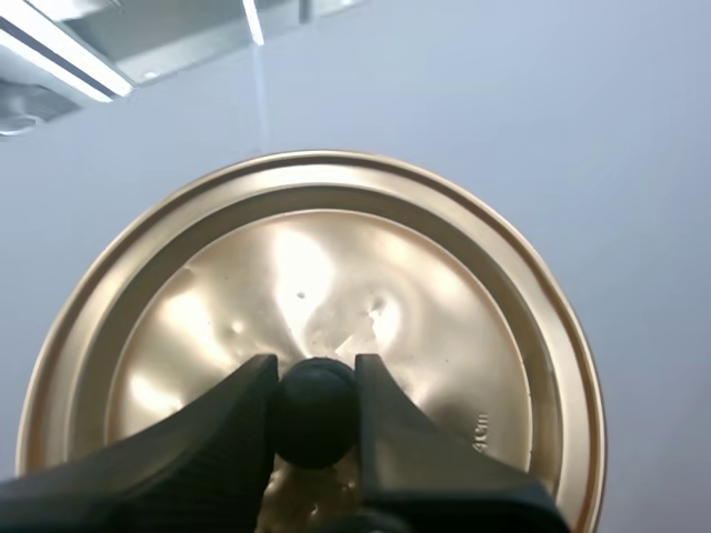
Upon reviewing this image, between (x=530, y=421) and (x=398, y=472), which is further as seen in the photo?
(x=530, y=421)

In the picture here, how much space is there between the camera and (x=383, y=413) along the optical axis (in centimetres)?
8.6

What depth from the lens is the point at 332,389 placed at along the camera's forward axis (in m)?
0.117

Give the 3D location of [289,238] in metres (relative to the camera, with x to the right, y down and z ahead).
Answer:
(-0.026, -0.009, 0.151)

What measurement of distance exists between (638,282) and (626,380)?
0.074 meters

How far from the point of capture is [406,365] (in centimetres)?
14.2

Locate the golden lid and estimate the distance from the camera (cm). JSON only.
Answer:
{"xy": [334, 289], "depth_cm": 14.7}

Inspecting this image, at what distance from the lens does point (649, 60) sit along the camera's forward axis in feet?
1.173

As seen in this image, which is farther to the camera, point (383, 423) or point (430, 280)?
point (430, 280)

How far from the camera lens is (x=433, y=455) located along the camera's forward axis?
0.220 feet

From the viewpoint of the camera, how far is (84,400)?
137mm

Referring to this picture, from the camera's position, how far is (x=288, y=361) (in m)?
0.140

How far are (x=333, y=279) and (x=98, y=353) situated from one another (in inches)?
3.16

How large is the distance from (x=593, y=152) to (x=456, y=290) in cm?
26.9

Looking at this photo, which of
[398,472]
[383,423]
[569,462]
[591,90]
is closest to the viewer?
[398,472]

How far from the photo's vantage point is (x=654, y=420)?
0.302 metres

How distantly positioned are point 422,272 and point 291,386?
0.195 feet

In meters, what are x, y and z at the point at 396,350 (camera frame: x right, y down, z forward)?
(0.011, 0.028, 0.143)
